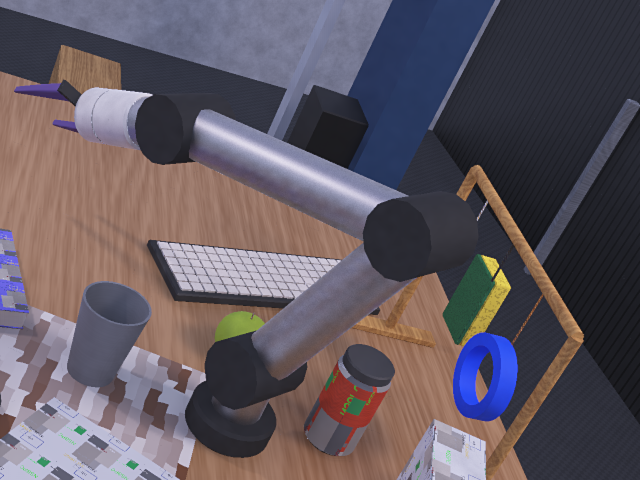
From where this photo was taken, how far away is the cup at column 104, row 336? Use m. Roughly 1.23 meters.
From where this photo was taken, how far away is the spot at column 37, row 367? Use m. Roughly 1.27 meters.
From where this photo was taken, how far away is the keyboard at column 236, row 274? Use m. Roughly 1.60 meters.
